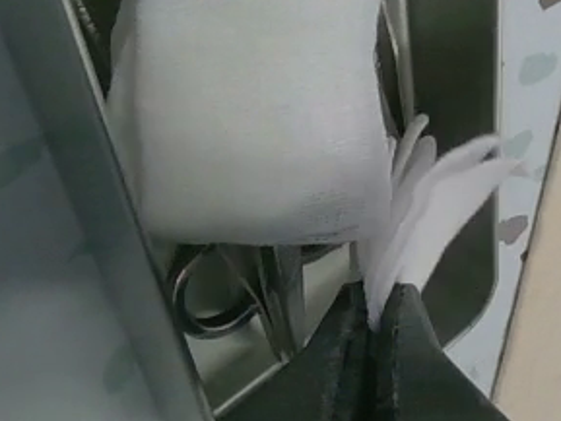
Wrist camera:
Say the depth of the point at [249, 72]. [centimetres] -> 11 centimetres
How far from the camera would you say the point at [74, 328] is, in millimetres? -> 158 millimetres
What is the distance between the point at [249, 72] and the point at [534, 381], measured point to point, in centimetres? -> 26 centimetres
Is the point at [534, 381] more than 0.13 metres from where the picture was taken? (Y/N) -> Y
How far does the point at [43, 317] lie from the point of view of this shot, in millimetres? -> 152 millimetres
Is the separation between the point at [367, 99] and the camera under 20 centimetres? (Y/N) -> Y
